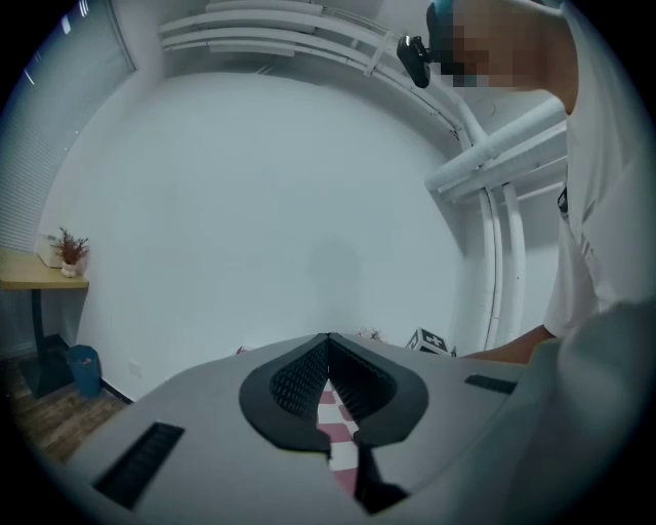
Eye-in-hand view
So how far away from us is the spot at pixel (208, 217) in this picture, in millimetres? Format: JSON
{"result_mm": 598}
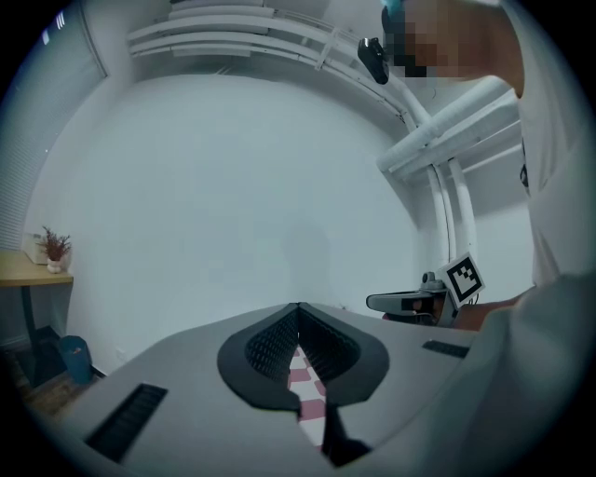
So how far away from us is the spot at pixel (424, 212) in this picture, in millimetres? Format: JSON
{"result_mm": 1090}
